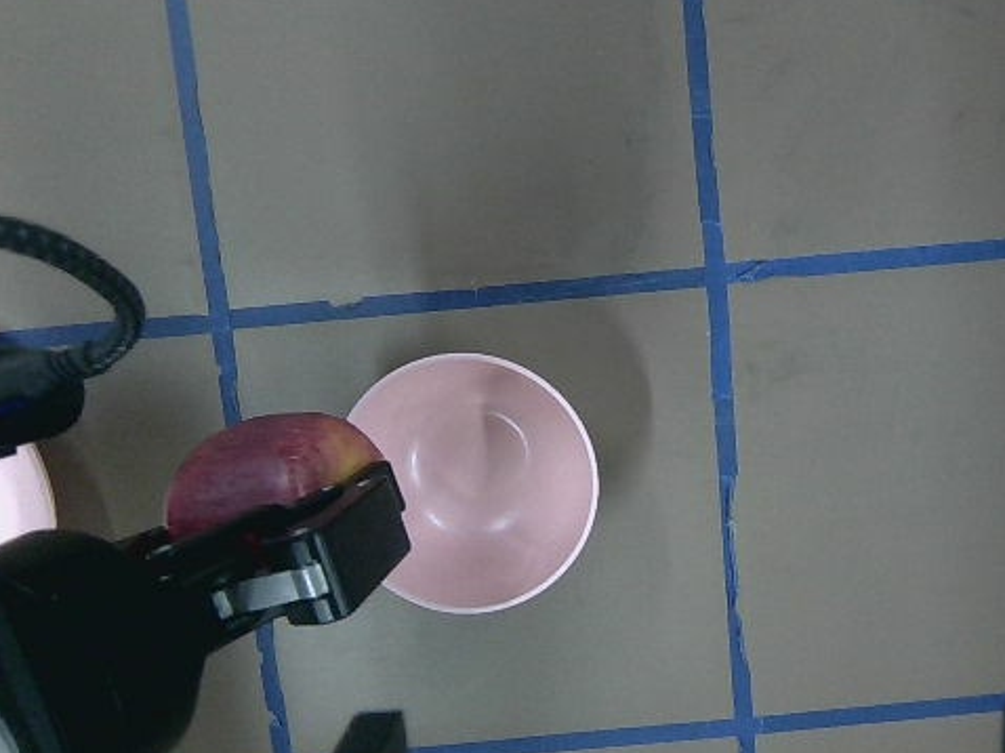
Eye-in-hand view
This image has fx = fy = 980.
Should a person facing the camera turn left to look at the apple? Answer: no
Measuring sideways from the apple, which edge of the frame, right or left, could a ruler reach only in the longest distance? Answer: right
